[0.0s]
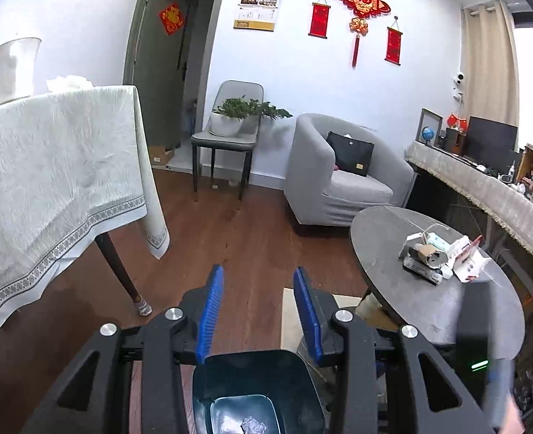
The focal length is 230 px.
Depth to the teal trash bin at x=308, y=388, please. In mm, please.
350 millimeters
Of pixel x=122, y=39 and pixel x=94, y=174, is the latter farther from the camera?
No
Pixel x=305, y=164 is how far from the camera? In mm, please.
1177 millimeters
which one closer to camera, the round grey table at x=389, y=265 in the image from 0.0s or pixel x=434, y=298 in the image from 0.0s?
Pixel x=434, y=298 in the image from 0.0s
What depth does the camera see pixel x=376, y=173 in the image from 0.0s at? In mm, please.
1390 millimeters
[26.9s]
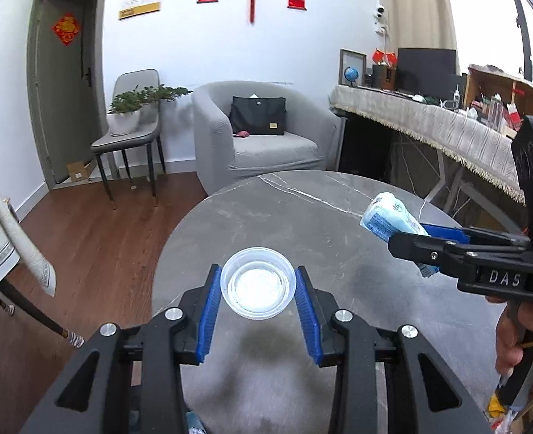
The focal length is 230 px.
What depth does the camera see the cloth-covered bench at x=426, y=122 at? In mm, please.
781 millimeters
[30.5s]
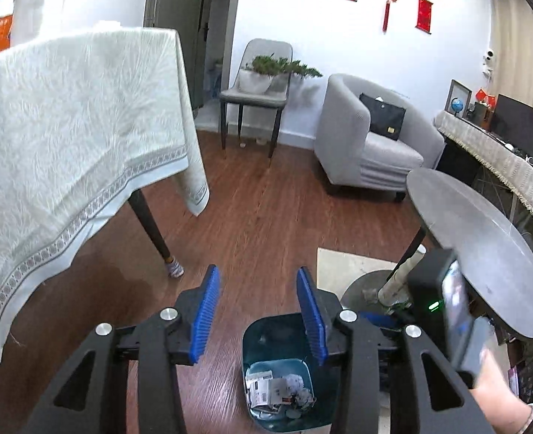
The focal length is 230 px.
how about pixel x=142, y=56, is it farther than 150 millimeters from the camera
Yes
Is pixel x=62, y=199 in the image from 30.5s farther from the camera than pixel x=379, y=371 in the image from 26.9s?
Yes
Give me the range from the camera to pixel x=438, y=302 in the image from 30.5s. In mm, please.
111 millimeters
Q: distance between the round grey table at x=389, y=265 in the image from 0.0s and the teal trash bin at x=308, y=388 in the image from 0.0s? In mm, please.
282 millimeters
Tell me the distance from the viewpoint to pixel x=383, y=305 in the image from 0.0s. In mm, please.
250 millimeters
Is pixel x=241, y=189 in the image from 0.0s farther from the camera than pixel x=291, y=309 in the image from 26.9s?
Yes
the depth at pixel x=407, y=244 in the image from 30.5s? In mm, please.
1036 millimeters
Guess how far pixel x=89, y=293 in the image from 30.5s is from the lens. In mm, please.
594 millimeters
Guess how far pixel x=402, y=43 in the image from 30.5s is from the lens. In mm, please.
1091 millimeters
